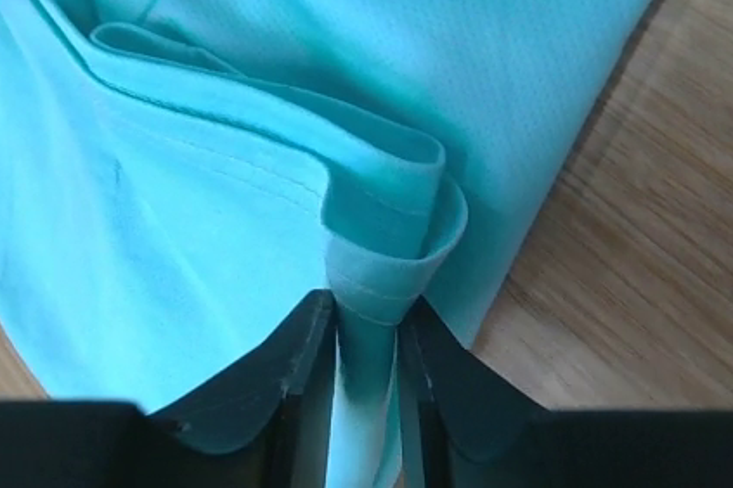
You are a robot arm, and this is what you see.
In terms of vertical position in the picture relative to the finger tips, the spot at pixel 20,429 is further down.
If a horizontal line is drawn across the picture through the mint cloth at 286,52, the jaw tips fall below it.
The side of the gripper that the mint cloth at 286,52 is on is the left.
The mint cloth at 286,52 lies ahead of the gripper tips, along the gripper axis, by 0.049 m.
